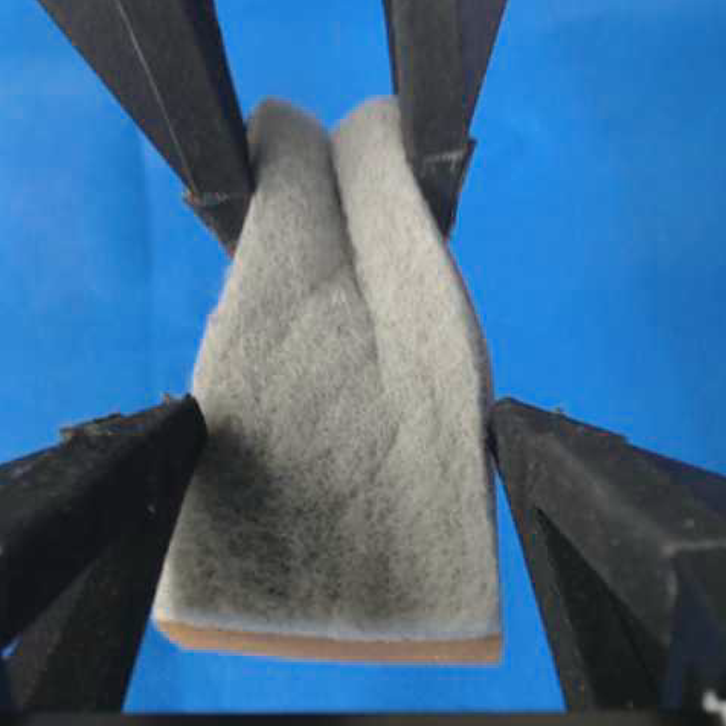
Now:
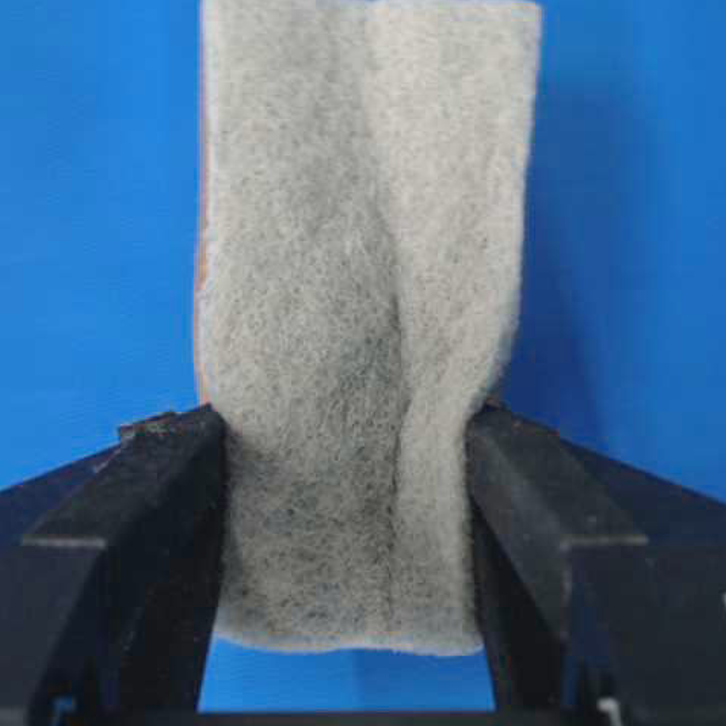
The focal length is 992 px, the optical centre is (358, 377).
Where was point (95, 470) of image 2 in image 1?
on the gripper
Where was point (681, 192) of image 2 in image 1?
out of view
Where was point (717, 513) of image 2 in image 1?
on the gripper
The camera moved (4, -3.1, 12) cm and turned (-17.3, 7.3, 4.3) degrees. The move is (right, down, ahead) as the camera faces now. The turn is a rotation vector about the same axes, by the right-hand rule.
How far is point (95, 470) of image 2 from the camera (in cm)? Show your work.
Same point in image 1: it moves with the camera, so can't triangulate
Depth by eye ≈ 10.8 cm
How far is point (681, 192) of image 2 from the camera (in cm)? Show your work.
Same point in image 1: out of view, so can't triangulate
Depth by eye ≈ 19.4 cm
